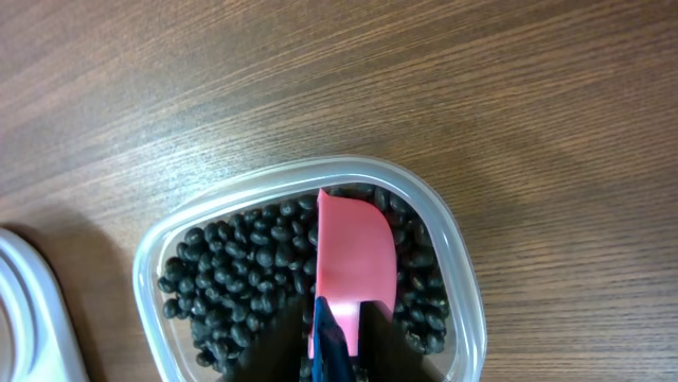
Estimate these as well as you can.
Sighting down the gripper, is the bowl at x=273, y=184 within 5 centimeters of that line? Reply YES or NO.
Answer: YES
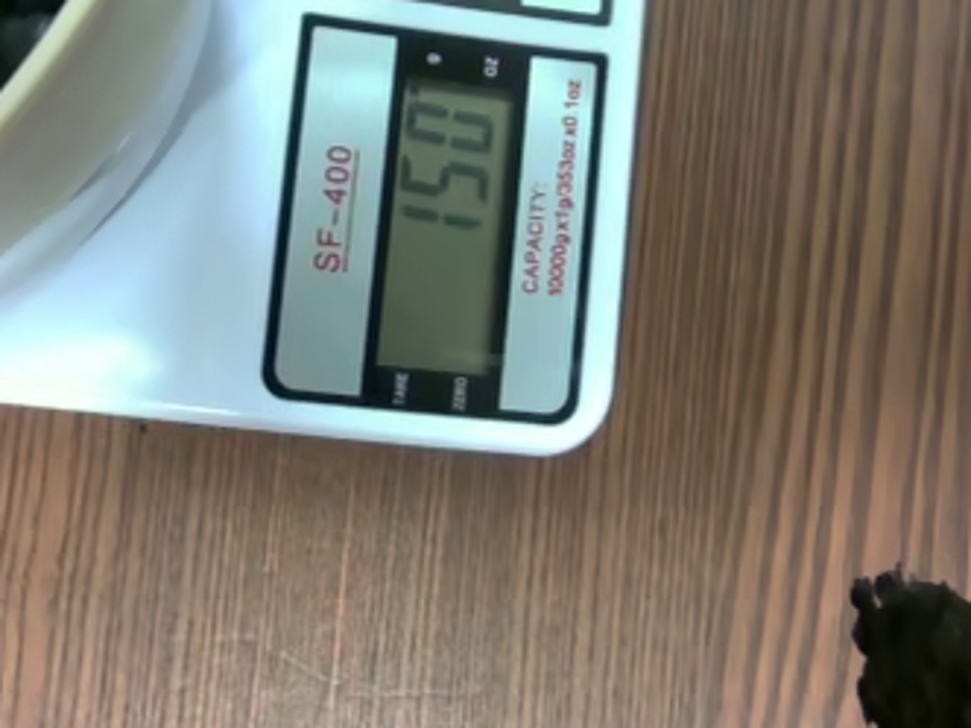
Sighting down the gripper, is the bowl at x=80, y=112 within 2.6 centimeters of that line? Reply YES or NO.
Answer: NO
